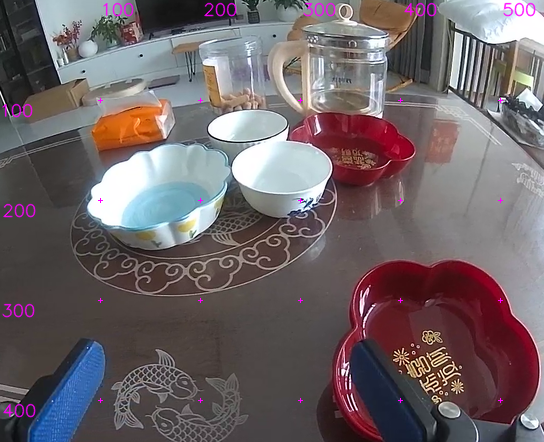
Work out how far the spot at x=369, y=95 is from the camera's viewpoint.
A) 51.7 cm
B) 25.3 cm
A
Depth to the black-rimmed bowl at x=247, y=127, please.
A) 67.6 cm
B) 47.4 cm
B
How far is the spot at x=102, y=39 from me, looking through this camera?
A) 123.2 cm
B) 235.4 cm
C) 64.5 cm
B
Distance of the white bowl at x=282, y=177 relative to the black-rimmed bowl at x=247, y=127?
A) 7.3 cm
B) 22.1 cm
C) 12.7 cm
C
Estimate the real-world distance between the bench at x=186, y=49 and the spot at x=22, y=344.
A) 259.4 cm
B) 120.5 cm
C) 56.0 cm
A
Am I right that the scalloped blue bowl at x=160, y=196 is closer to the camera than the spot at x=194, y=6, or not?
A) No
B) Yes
B
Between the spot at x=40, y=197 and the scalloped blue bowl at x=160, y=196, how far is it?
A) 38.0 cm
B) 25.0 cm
B
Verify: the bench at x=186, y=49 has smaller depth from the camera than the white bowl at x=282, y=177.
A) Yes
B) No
B
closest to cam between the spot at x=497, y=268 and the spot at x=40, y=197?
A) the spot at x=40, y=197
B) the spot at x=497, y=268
B
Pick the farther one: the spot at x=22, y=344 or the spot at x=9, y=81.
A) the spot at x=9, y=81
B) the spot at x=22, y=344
A
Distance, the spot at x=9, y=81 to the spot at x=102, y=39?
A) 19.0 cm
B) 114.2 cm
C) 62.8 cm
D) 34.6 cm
B
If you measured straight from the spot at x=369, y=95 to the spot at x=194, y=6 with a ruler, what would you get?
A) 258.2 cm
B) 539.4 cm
A
